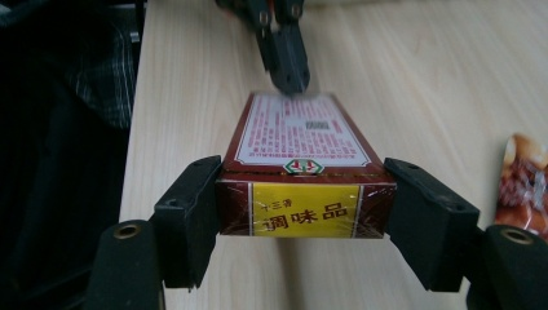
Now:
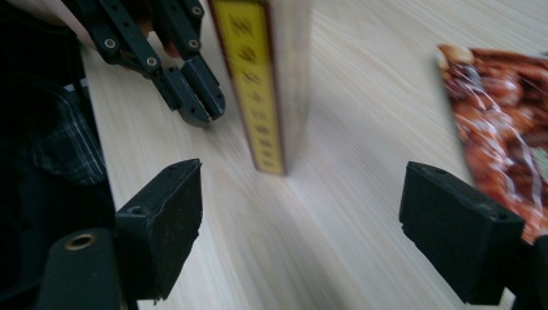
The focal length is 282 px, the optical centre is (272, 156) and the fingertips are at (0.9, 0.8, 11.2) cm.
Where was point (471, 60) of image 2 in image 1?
[544, 164]
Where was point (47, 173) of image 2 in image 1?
[83, 104]
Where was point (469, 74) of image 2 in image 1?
[535, 182]
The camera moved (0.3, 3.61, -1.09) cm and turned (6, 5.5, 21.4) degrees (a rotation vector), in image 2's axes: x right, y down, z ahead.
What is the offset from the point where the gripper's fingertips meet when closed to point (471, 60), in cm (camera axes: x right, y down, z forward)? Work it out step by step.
Match in image 1: (544, 164)
Lens distortion: small
With the camera's turn undone = (544, 164) rotated by (-6, -5.5, -21.4) degrees = (485, 105)
Parallax in y = 105 − 60 = 45 px
Pixels from centre = 105 − 156 = -51 px
Depth = (focal length × move down − pixels from centre × move ahead) ÷ parallax = (282 × 3.61 − (-51) × (-1.09)) ÷ 45 = (1018.02 − 55.59) ÷ 45 = 962.43 ÷ 45 = 21.4 cm
Right of the camera ≈ 15.2 cm
Down from the camera ≈ -7.4 cm
From the fingertips = (right, down, depth) − fingertips = (15.2, -7.4, 21.4) − (0.9, 0.8, 11.2) = (14.3, -8.2, 10.2) cm
Between the fingers? no
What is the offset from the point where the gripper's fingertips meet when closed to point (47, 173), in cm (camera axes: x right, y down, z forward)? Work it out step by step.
Match in image 1: (83, 104)
Lens distortion: small
With the camera's turn undone = (83, 104) rotated by (-6, -5.5, -21.4) degrees = (41, 213)
Parallax in y = 213 − 173 = 40 px
Pixels from centre = 213 − 156 = 57 px
Depth = (focal length × move down − pixels from centre × move ahead) ÷ parallax = (282 × 3.61 − 57 × (-1.09)) ÷ 40 = (1018.02 − (-62.13)) ÷ 40 = 1080.15 ÷ 40 = 27.0 cm
Right of the camera ≈ -21.9 cm
Down from the camera ≈ 1.7 cm
From the fingertips = (right, down, depth) − fingertips = (-21.9, 1.7, 27.0) − (0.9, 0.8, 11.2) = (-22.8, 0.9, 15.8) cm
Between the fingers? no
